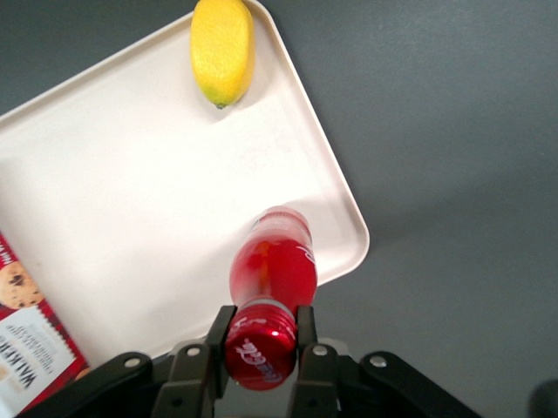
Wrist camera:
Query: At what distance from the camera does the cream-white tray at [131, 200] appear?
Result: 32 cm
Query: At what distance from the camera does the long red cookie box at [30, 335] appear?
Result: 31 cm
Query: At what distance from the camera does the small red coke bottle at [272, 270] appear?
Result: 17 cm
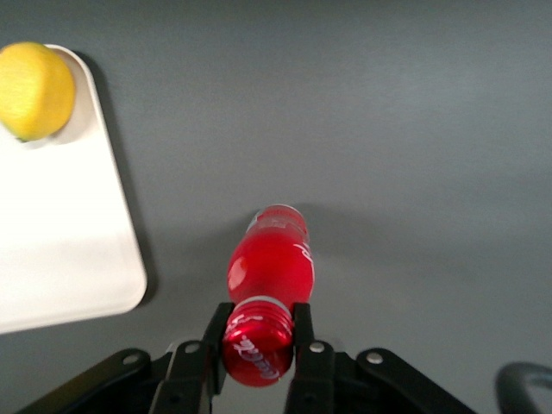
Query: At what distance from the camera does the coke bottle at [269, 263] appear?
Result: 17 cm
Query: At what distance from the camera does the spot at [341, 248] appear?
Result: 34 cm
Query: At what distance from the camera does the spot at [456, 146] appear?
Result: 32 cm
